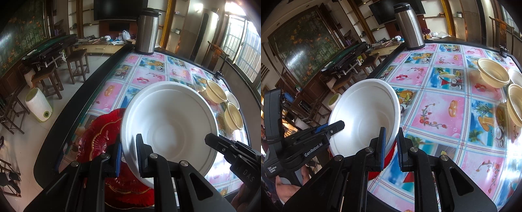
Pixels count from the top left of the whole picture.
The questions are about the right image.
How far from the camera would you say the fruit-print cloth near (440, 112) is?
23.6 cm

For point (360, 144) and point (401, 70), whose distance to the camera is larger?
point (401, 70)

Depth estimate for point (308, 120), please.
127.1 cm

